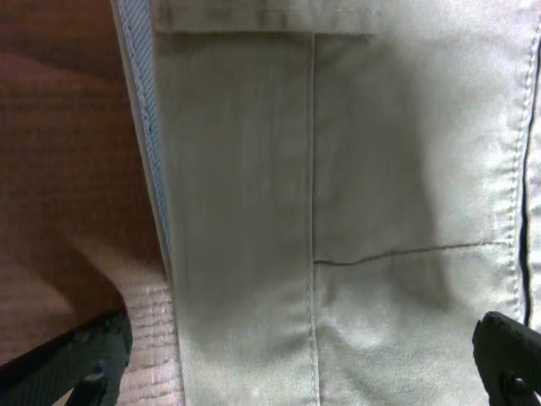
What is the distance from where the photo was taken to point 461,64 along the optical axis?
0.11m

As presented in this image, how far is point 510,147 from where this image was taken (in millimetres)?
118

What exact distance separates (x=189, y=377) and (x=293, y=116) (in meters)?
0.08

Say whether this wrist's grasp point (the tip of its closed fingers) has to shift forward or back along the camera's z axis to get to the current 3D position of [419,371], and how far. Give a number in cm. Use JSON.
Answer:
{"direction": "forward", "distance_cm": 2.9}

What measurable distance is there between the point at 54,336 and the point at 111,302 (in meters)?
0.01

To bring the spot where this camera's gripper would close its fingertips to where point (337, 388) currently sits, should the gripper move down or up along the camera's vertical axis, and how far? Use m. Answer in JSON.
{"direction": "down", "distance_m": 0.027}

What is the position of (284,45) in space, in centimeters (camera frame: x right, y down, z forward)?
(0.4, -4.2, 9.7)

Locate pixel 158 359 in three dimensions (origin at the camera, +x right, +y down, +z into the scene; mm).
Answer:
(-31, 43, 104)

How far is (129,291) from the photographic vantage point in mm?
99

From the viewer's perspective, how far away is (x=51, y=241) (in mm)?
92

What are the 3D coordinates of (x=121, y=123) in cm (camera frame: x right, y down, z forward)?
(-3.5, -1.9, 9.1)

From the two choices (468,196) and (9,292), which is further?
(468,196)

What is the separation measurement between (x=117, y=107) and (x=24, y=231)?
36 mm

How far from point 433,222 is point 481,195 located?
0.02 metres

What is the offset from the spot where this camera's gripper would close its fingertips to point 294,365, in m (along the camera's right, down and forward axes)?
(0.000, 0.016, 0.017)

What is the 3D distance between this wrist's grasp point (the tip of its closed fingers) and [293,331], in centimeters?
1.6

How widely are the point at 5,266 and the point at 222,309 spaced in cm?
5.3

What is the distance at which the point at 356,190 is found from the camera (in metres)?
0.11

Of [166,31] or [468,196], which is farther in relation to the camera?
[468,196]

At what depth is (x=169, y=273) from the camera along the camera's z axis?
0.329 feet

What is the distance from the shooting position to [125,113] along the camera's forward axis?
0.09 m

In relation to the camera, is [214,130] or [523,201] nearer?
[214,130]

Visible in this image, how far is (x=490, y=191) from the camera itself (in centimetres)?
11.9

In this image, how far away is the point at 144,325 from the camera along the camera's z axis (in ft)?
0.33
